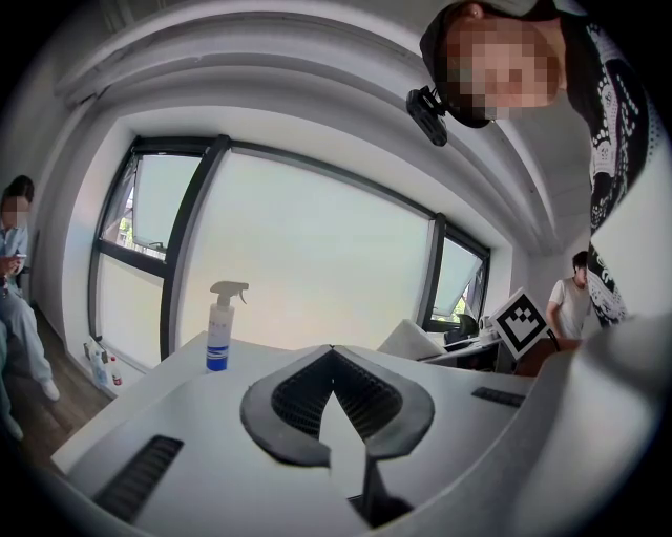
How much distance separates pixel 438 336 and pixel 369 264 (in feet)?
2.608

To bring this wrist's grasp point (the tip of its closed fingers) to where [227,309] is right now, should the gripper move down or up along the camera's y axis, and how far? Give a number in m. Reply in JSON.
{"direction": "down", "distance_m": 0.043}

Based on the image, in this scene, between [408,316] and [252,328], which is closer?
[252,328]

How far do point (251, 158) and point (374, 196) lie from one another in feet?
2.788

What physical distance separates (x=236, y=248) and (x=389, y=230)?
96.8 cm

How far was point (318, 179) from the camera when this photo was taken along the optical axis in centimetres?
92.5

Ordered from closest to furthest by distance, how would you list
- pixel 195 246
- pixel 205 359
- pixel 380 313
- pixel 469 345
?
pixel 469 345 → pixel 205 359 → pixel 195 246 → pixel 380 313

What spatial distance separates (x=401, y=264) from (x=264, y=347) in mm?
969

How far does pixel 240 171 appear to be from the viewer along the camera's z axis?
0.810 metres

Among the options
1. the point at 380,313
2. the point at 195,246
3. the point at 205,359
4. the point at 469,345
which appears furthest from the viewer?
the point at 380,313

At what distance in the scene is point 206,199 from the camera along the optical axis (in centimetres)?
74.8

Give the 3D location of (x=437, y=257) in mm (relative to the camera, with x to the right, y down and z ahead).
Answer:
(785, -86, 1063)

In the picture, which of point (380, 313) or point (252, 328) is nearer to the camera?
point (252, 328)

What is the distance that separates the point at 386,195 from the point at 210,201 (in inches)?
44.46

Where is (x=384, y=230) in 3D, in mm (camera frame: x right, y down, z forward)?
(353, -264, 1030)

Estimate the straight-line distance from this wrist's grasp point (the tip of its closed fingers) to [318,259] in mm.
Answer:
825

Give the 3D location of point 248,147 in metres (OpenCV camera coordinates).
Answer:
(-0.524, -0.756, 0.770)

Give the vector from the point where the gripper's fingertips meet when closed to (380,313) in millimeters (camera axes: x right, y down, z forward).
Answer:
(314, 246, 912)

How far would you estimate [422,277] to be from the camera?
1102 mm

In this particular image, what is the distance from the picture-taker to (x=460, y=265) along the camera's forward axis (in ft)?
4.368

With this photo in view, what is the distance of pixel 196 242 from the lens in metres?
0.753

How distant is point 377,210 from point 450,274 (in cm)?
97.5

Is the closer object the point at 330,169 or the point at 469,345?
the point at 469,345

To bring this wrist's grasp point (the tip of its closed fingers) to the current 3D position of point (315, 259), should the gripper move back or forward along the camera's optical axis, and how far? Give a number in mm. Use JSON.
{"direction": "forward", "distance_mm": 808}

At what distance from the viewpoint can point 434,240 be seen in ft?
3.569

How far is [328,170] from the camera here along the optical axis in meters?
0.886

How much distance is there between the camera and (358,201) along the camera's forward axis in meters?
0.987
